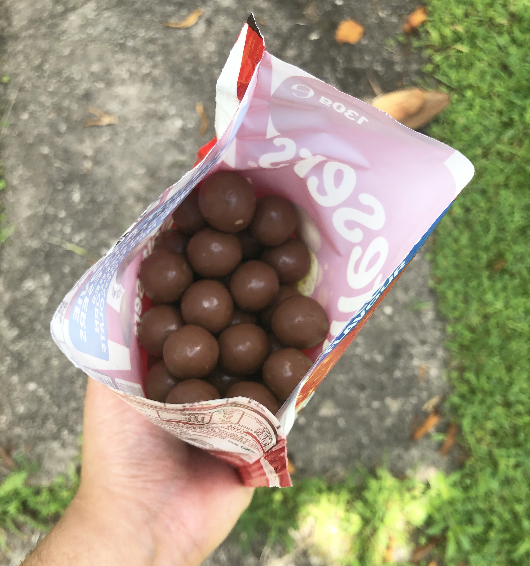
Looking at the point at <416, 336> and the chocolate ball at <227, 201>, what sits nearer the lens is the chocolate ball at <227, 201>.
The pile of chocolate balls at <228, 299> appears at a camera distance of 28.3 cm.
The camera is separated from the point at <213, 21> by 42.3 cm.
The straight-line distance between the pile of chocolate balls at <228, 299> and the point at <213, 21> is 20.9 cm.
